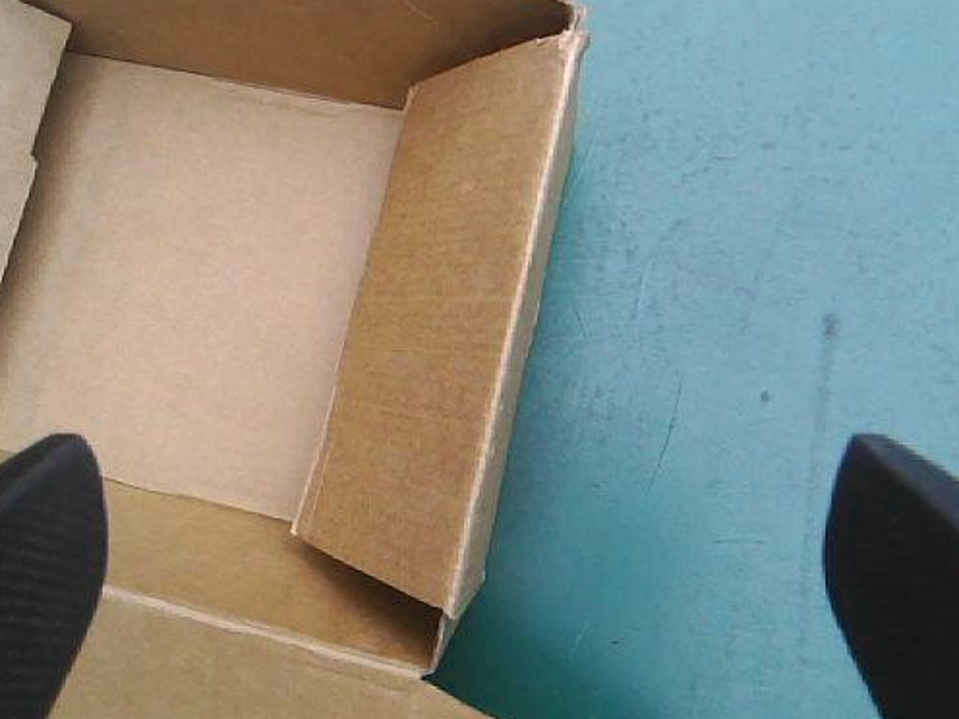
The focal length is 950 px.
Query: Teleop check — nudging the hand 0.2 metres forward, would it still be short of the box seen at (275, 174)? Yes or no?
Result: Yes
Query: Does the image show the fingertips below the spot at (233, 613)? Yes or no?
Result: No.
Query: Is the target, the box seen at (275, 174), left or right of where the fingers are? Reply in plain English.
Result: With respect to the fingers, the box seen at (275, 174) is located on the left.
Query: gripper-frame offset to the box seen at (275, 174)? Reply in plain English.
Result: Measured from the fingertips in the gripper's own frame, the box seen at (275, 174) lies 0.079 metres left, 0.043 metres down and 0.296 metres forward.
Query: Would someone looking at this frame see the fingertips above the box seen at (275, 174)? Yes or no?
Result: No.
